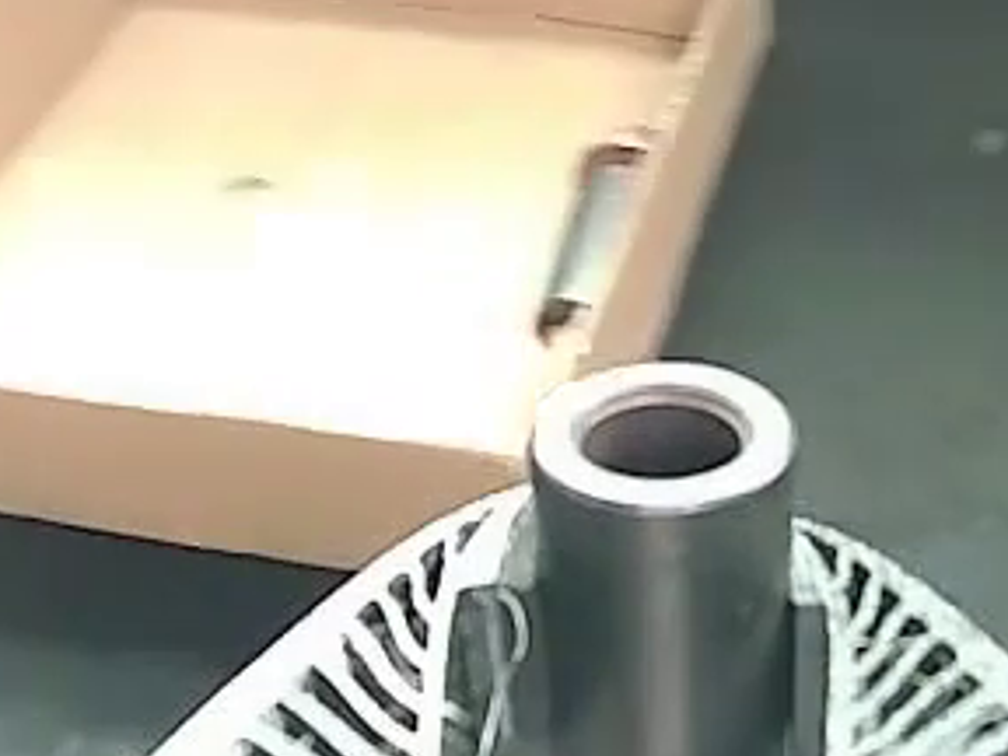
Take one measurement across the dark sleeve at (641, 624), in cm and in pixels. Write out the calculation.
Real span ≈ 1.9 cm
Edge pixels: (537, 624), (792, 624)
Span in the image = 792 - 537 = 255 px
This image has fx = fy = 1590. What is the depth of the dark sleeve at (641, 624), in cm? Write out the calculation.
Distance = focal length × real span / span in the image = 1590 × 1.9 / 255 = 11.8 cm
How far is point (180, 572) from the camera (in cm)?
28.2
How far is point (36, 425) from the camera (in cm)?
25.8
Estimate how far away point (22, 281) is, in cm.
32.5
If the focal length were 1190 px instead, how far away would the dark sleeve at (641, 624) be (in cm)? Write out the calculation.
Distance = focal length × real span / span in the image = 1190 × 1.9 / 255 = 8.9 cm
